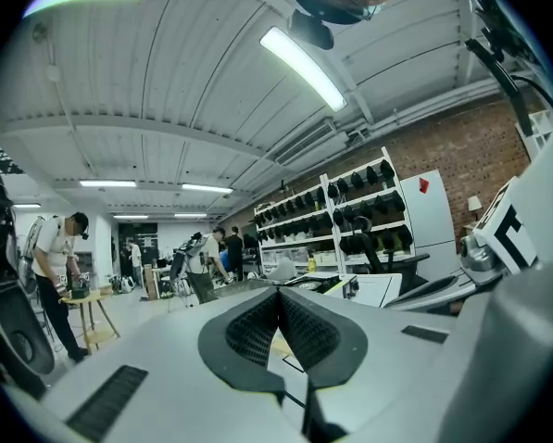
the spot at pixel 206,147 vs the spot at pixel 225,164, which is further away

The spot at pixel 225,164

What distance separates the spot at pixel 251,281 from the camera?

5.5 feet

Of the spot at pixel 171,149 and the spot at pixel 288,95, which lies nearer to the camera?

The spot at pixel 288,95

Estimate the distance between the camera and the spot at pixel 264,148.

8.9 feet

